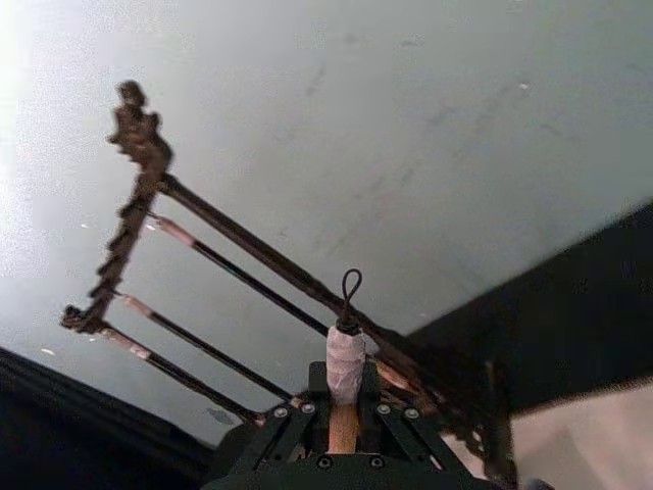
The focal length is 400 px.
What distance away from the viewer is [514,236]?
40.7 cm

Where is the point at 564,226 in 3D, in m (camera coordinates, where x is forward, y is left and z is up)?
(0.384, -0.231, 0.018)

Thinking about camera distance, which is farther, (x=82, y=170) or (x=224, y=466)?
(x=224, y=466)

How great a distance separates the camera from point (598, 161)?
337 millimetres

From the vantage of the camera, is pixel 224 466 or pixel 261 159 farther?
pixel 224 466

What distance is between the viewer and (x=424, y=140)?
363 mm

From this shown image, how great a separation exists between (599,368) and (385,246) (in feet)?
0.757

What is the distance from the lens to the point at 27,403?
943mm

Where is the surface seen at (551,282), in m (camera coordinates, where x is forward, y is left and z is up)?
(0.384, -0.218, -0.036)

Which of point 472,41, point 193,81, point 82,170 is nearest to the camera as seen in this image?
point 472,41

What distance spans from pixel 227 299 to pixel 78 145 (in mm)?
281

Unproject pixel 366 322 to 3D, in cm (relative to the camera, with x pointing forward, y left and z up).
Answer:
(29.3, -3.1, -5.6)

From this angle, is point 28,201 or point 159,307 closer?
point 28,201

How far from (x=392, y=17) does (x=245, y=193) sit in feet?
0.781

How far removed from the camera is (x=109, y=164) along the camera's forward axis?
0.481 meters

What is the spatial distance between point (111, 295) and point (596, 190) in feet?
1.484

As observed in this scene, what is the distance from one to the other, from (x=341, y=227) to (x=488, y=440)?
251 millimetres

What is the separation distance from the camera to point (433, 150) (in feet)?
1.206

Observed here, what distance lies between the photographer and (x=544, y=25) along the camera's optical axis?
11.17 inches

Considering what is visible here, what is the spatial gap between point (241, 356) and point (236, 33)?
538mm

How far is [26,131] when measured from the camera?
0.479 m

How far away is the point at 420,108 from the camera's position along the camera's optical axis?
0.345 meters

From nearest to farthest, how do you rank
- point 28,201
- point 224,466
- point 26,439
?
point 28,201
point 224,466
point 26,439
